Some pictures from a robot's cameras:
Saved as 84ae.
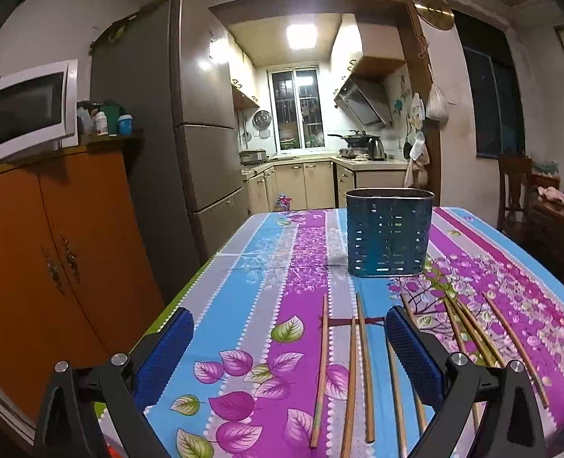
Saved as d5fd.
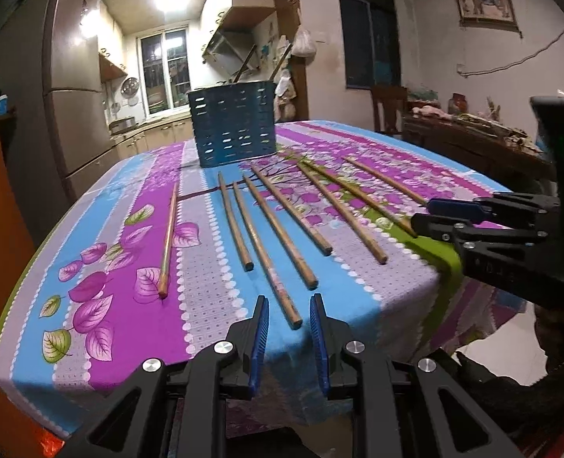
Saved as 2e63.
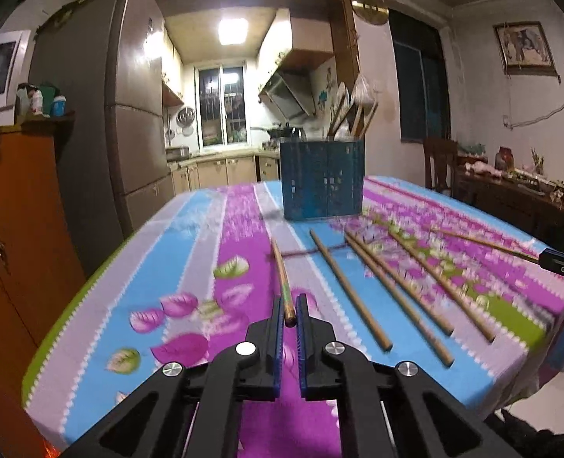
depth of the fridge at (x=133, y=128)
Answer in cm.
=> approximately 79.4cm
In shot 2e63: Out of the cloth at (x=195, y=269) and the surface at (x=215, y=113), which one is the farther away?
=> the surface at (x=215, y=113)
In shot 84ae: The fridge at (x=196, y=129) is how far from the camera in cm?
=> approximately 87.2cm
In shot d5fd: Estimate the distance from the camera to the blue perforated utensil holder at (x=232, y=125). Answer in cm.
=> approximately 37.9cm
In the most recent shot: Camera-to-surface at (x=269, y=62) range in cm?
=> approximately 219.7cm
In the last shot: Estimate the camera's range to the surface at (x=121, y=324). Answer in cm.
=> approximately 18.2cm
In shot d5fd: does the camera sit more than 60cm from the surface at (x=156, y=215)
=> no
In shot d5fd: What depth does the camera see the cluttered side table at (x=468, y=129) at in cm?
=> approximately 78.0cm
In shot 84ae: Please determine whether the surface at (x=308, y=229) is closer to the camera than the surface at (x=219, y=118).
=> yes
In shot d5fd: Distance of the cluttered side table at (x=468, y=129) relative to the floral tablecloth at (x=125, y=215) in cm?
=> approximately 125.7cm
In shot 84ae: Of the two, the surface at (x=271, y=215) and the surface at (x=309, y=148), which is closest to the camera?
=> the surface at (x=271, y=215)
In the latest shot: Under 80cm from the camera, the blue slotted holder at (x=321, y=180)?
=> yes
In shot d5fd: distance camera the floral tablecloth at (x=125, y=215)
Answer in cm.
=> approximately 28.0cm
